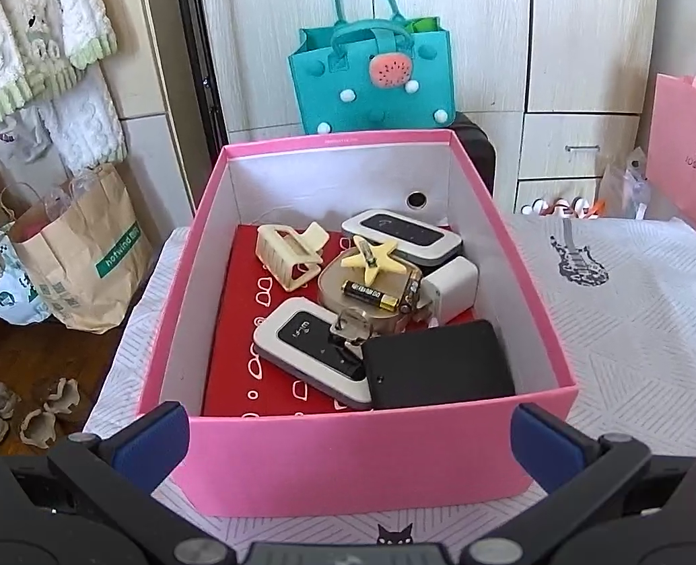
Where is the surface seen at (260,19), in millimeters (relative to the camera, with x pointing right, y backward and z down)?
(-184, -954, -560)

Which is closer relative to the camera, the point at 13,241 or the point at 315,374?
the point at 315,374

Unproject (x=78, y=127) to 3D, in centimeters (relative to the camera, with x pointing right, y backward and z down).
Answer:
(-66.5, -107.5, -38.6)

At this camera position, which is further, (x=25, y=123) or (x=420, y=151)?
(x=25, y=123)

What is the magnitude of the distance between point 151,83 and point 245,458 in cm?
115.8

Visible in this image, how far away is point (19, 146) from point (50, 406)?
720 millimetres

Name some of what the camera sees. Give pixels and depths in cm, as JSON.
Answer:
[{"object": "black case", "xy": [437, 363], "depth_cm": 31.2}, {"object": "white charger cube", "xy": [449, 286], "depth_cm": 36.8}, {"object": "pink box", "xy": [351, 467], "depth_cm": 23.7}, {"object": "patterned tablecloth", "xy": [654, 305], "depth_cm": 39.9}, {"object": "yellow star clip", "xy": [375, 259], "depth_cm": 38.0}, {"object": "battery", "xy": [371, 294], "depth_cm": 36.4}]

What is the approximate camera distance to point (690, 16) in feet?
2.738

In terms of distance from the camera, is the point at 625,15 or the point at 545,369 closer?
the point at 545,369

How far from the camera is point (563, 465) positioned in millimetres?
101

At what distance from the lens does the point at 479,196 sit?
0.361 m

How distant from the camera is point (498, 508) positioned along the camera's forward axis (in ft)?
0.897

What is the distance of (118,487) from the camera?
0.234 feet

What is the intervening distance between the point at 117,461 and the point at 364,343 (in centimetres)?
24.1

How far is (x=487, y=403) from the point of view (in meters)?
0.207

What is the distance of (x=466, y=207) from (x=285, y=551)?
0.376 meters

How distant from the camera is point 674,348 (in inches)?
14.11

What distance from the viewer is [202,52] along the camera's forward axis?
96.9 cm
